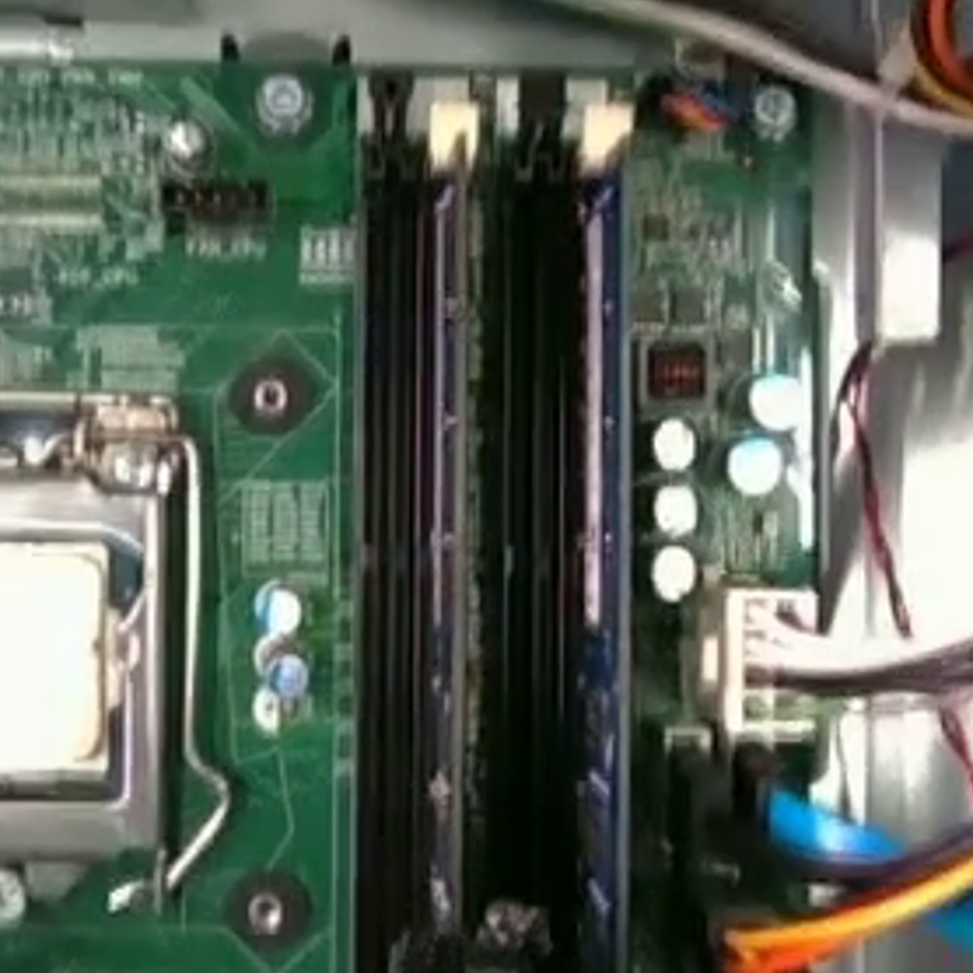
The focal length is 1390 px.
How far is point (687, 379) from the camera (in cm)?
20.0
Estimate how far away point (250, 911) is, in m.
0.202
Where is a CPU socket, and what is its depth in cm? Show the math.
Location: (5, 586)
Endpoints: (0, 858), (16, 400)
Apparent span = √((16 − 0)² + (858 − 400)²) = 458 px
Real span ≈ 6.6 cm
Distance from the camera = focal length × real span ÷ apparent span = 1390 × 6.6 ÷ 458 = 20.0 cm
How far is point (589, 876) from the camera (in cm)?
18.9
